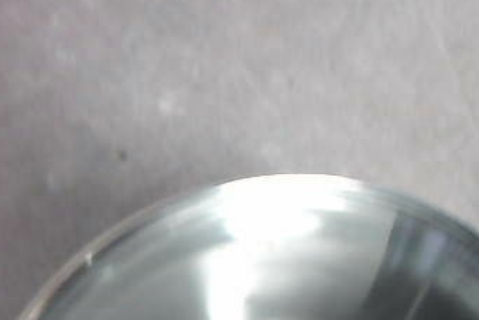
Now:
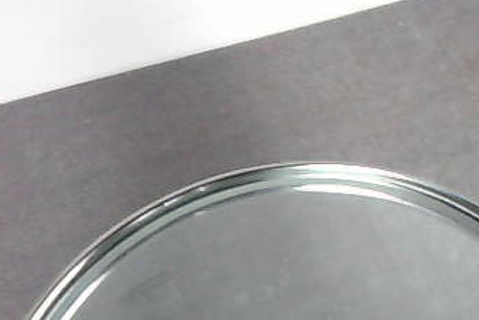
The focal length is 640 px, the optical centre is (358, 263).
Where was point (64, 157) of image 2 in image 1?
out of view
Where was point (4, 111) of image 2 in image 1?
out of view
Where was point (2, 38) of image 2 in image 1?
out of view
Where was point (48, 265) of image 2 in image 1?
out of view
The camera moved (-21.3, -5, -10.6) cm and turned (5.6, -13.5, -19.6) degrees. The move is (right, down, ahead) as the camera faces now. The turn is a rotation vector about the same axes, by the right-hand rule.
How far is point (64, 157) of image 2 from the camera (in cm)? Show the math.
Same point in image 1: out of view, so can't triangulate
Depth ≈ 45.6 cm
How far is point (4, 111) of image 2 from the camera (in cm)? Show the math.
Same point in image 1: out of view, so can't triangulate
Depth ≈ 46.8 cm
